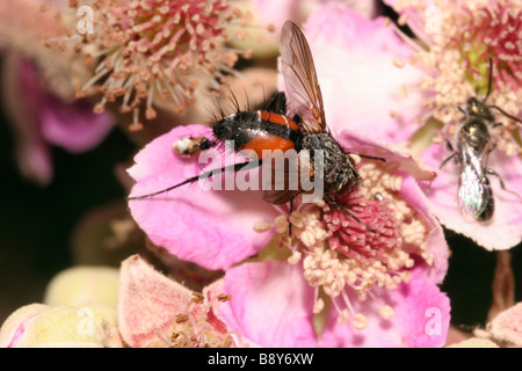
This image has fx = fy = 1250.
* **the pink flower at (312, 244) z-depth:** 7 centimetres.
